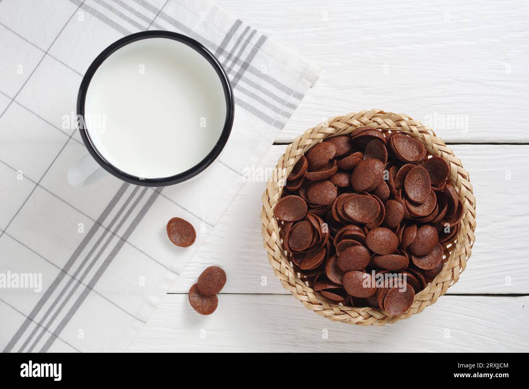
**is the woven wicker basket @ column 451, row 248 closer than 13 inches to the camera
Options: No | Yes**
No

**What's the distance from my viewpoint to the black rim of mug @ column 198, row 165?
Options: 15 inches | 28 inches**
15 inches

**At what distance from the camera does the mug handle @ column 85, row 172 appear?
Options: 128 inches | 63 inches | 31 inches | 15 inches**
15 inches

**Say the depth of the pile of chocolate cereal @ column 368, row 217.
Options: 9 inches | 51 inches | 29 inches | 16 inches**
16 inches

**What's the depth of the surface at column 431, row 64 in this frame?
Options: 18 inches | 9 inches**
18 inches

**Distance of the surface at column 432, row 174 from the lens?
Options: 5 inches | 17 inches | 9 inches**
17 inches

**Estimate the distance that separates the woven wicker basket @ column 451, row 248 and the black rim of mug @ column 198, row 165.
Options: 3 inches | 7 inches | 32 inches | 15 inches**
7 inches

